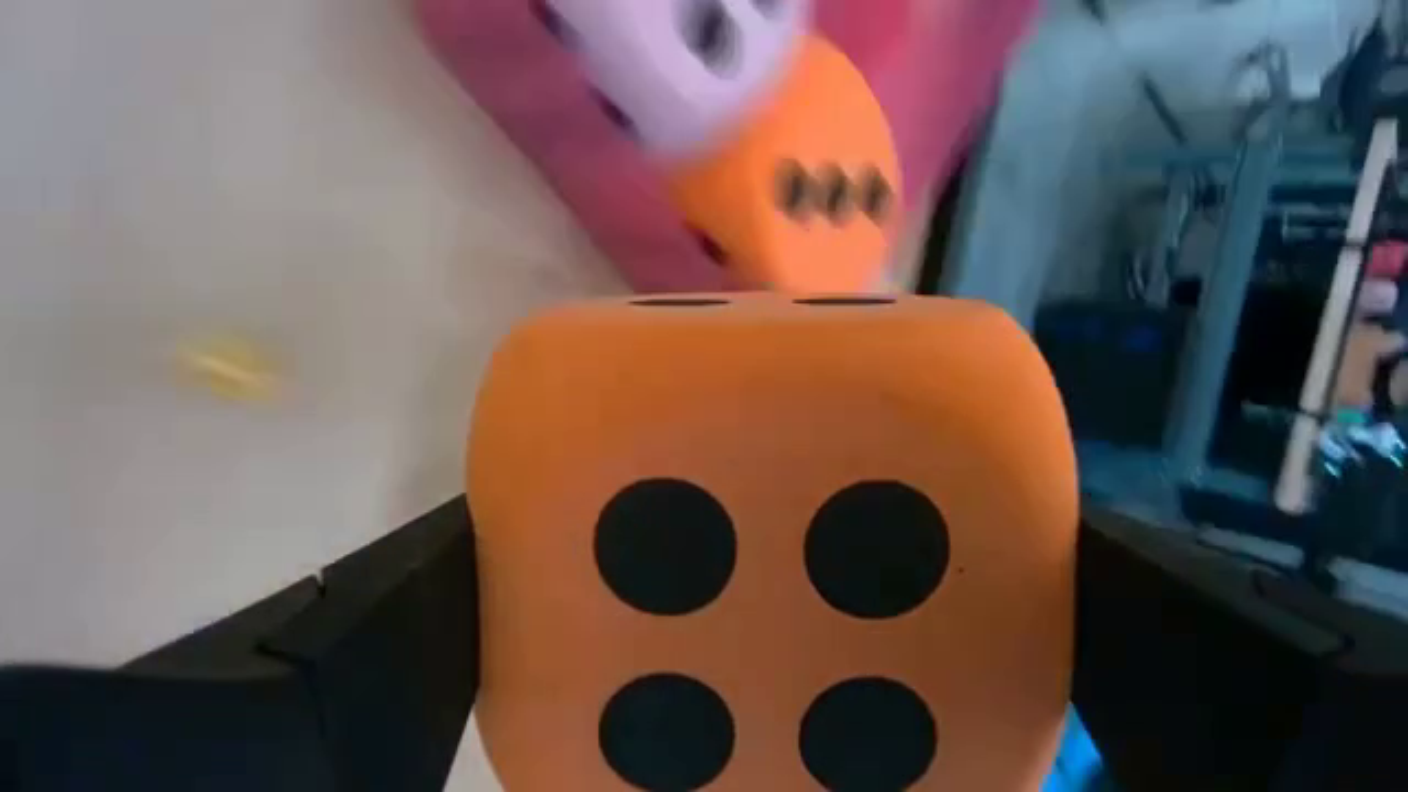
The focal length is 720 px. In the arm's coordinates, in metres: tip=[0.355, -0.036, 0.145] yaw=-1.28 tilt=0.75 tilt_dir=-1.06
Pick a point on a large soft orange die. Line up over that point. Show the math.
Large soft orange die: at (775, 469)
Spot straight below the gripper: (770, 518)
Gap right in the picture ≈ -0.018 m
Gap up in the picture ≈ 0.016 m
Picture right, in the arm's axes = (cos(yaw), sin(yaw)) = (cos(-1.28), sin(-1.28)) = (0.287, -0.958)
Picture up, in the arm's axes = (-sin(yaw), cos(yaw)) = (0.958, 0.287)
Move = gap right · picture right + gap up · picture up = -0.018 · (0.287, -0.958) + 0.016 · (0.958, 0.287) = (0.010, 0.022) m
New position = tip + move = (0.355, -0.036) + (0.010, 0.022) = (0.365, -0.014) m
Length of the move = √(0.010² + 0.022²) = 0.024 m
Lined up already (within 0.02 m)? 0.024 ≥ 0.02, so no
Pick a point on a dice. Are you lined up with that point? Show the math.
Dice: at (687, 58)
Spot straight below the gripper: (770, 518)
Gap right in the picture ≈ 0.052 m (measured parallel to the ground, though from here the point appears left of the landing spot)
Gap up in the picture ≈ 0.088 m
Picture right, in the arm's axes = (cos(yaw), sin(yaw)) = (cos(-1.28), sin(-1.28)) = (0.287, -0.958)
Picture up, in the arm's axes = (-sin(yaw), cos(yaw)) = (0.958, 0.287)
Move = gap right · picture right + gap up · picture up = 0.052 · (0.287, -0.958) + 0.088 · (0.958, 0.287) = (0.099, -0.025) m
New position = tip + move = (0.355, -0.036) + (0.099, -0.025) = (0.454, -0.061) m
Length of the move = √(0.099² + (-0.025)²) = 0.102 m
Lined up (within 0.02 m)? 0.102 ≥ 0.02, so no
